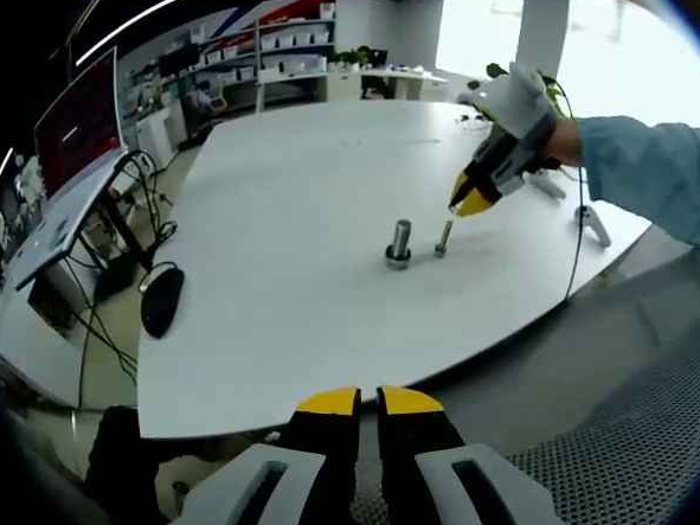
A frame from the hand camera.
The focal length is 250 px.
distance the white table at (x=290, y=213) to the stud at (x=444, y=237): 260 millimeters
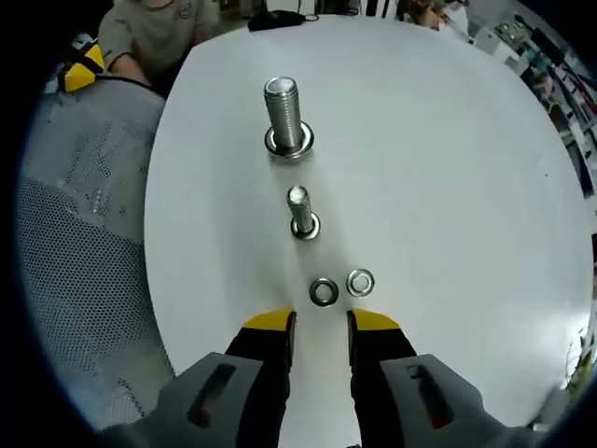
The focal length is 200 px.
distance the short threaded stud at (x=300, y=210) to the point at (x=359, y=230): 67 millimeters
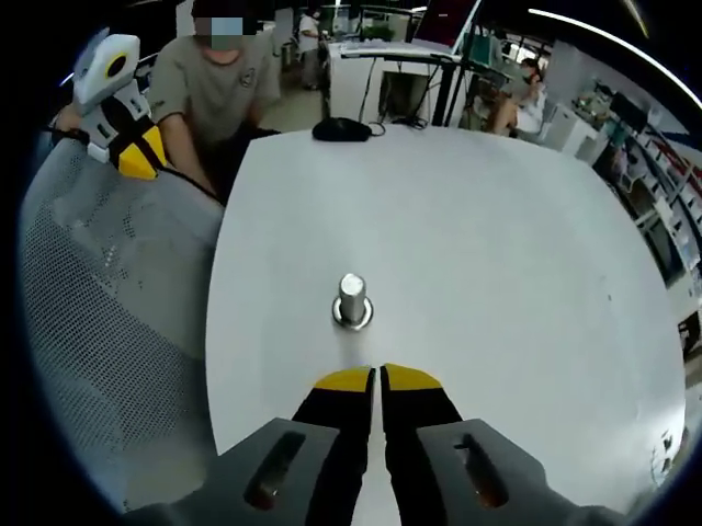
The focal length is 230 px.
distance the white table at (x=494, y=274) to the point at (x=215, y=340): 327 millimeters
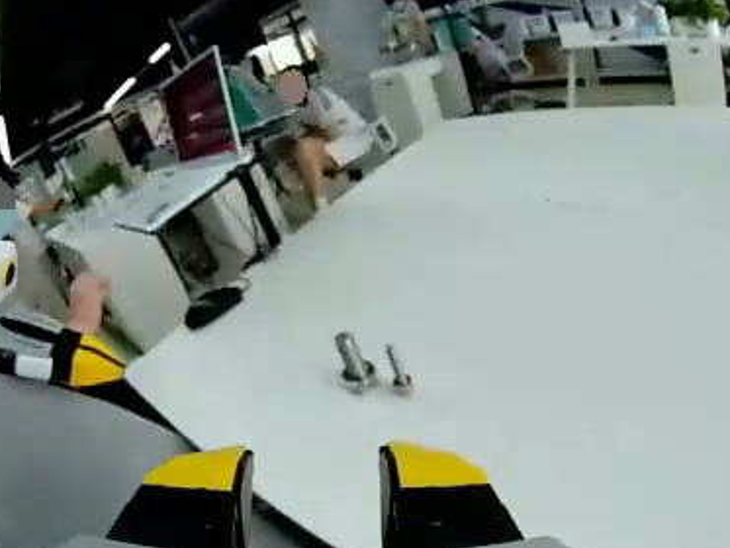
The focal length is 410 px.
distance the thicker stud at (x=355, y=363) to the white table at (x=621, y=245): 385 millimeters
